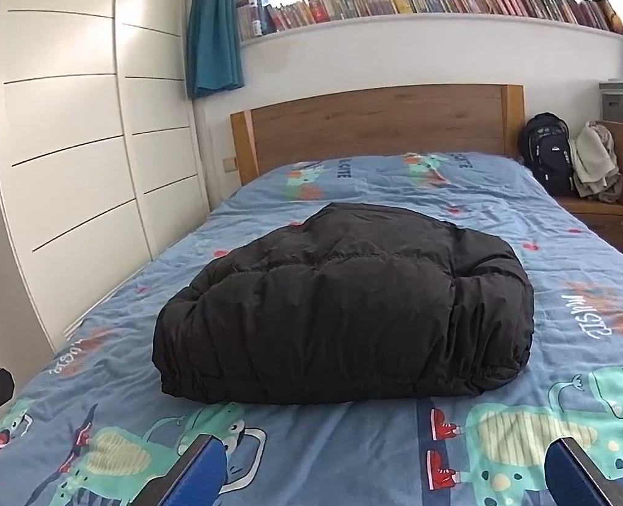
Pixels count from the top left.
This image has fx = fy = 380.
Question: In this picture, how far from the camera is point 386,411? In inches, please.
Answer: 15.7in

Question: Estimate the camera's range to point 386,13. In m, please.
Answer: 1.725m

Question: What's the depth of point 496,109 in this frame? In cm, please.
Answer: 169.5cm

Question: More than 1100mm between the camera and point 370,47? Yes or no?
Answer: yes

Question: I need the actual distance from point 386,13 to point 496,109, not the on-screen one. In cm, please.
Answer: 78.3cm

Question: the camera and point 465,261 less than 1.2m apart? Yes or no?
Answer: yes

